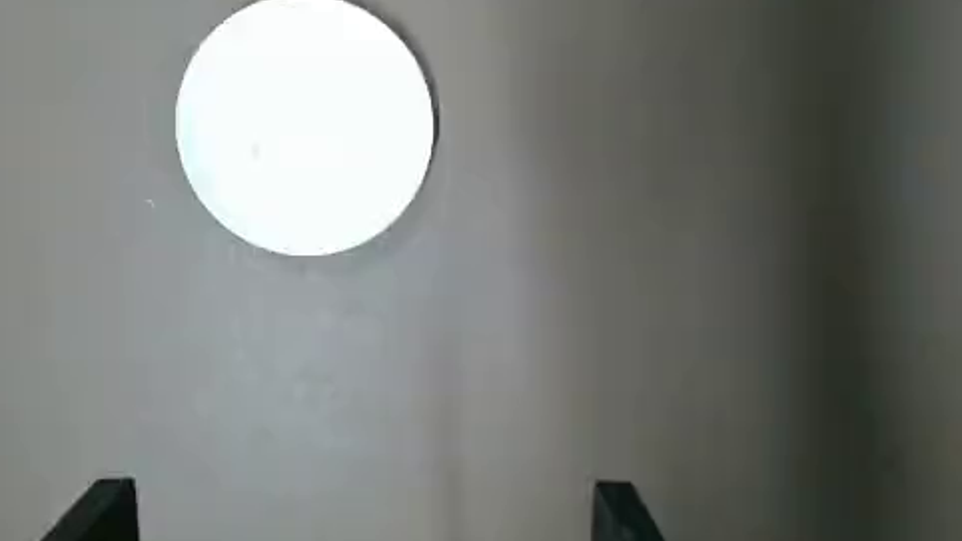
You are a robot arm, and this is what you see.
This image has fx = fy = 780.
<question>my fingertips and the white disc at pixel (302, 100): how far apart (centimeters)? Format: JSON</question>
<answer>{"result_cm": 44.4}</answer>
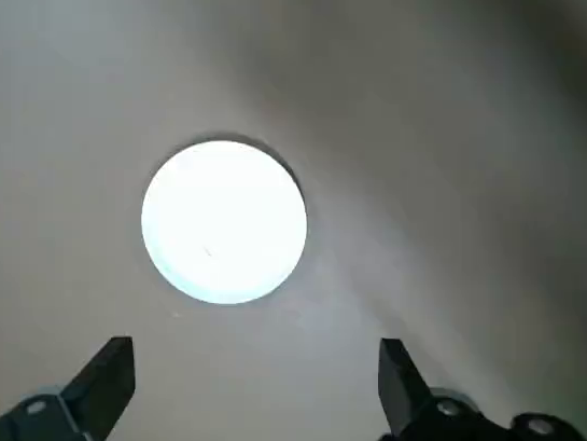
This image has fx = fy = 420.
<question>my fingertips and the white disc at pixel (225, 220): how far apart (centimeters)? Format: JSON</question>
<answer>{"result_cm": 33.2}</answer>
